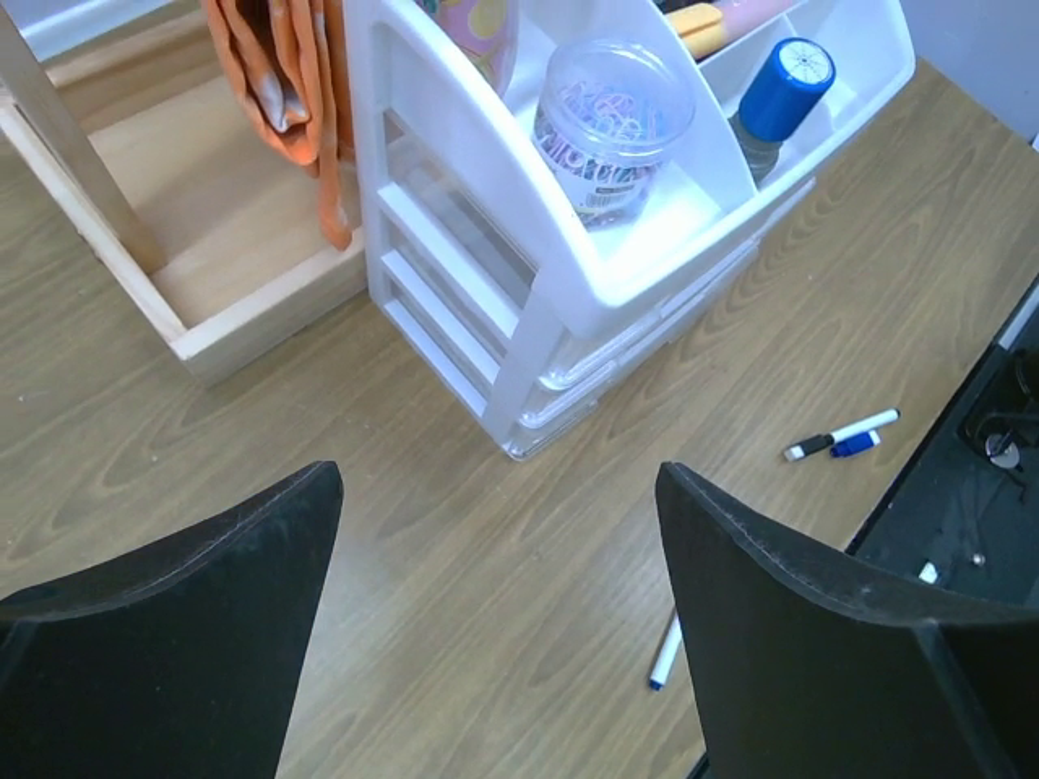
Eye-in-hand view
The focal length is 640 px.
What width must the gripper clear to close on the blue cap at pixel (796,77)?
26mm
